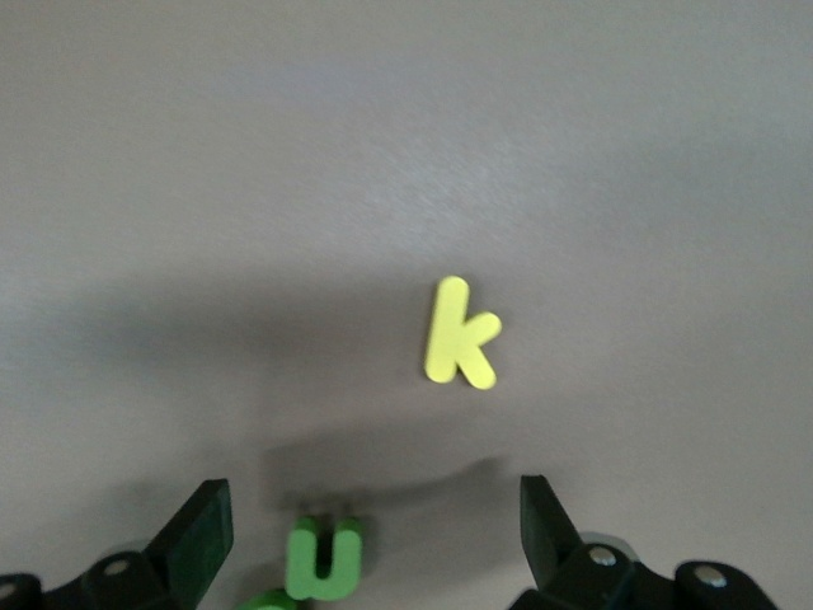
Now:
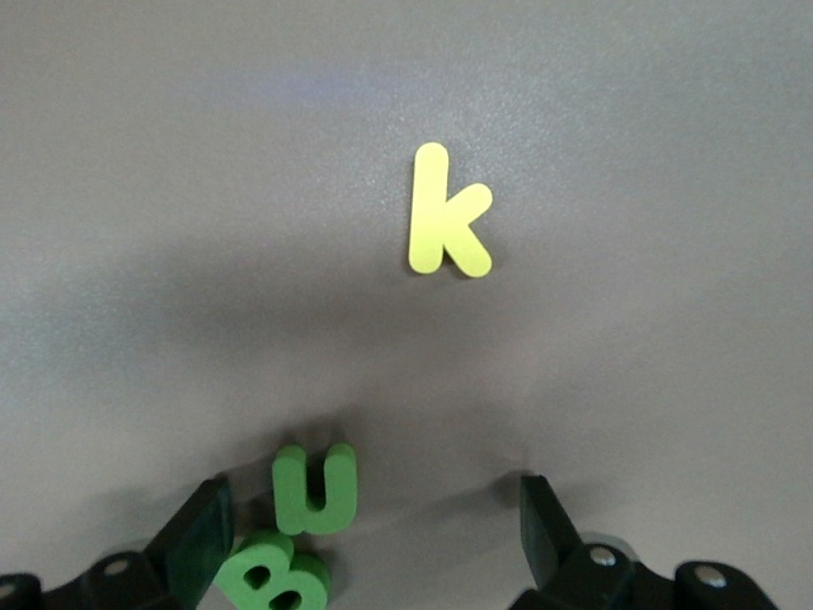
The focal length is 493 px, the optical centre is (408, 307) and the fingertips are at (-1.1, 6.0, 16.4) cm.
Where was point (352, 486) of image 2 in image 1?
[357, 559]
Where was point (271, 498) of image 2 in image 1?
[282, 564]
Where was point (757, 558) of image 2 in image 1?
out of view
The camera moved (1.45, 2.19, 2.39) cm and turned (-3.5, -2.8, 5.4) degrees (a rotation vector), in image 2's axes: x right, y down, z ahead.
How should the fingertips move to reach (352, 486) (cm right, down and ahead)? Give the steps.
In image 1: (357, 559)
Lens distortion: small
Without the rotation = (357, 559) rotated by (3.5, 2.8, -5.4) degrees = (404, 524)
Shift in x = 404 − 352 = 52 px
Pixels from centre = 404 − 408 = -4 px
Depth = (focal length × move right − pixels from centre × move ahead) / shift = (493 × 1.45 − (-4) × 2.39) / 52 = (714.85 − (-9.56)) / 52 = 724.41 / 52 = 13.9 cm
Right of the camera = (x − centre x) × depth / focal length = (352 − 408) × 13.9 / 493 = -1.6 cm
Down from the camera = (y − centre y) × depth / focal length = (486 − 307) × 13.9 / 493 = 5.0 cm
Offset = (right, down, depth) − fingertips = (-1.6, 5.0, 13.9) − (-1.1, 6.0, 16.4) = (-0.5, -1.0, -2.5) cm
Is that point where the fingertips would close? maybe
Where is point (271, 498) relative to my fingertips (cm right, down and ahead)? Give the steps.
In image 1: (282, 564)
Lens distortion: small
Without the rotation = (282, 564) rotated by (3.5, 2.8, -5.4) degrees = (333, 534)
Shift in x = 333 − 271 = 62 px
Pixels from centre = 333 − 408 = -75 px
Depth = (focal length × move right − pixels from centre × move ahead) / shift = (493 × 1.45 − (-75) × 2.39) / 62 = (714.85 − (-179.25)) / 62 = 894.1 / 62 = 14.4 cm
Right of the camera = (x − centre x) × depth / focal length = (271 − 408) × 14.4 / 493 = -4.0 cm
Down from the camera = (y − centre y) × depth / focal length = (498 − 307) × 14.4 / 493 = 5.6 cm
Offset = (right, down, depth) − fingertips = (-4.0, 5.6, 14.4) − (-1.1, 6.0, 16.4) = (-2.9, -0.4, -2.0) cm
Is that point where the fingertips would close? maybe
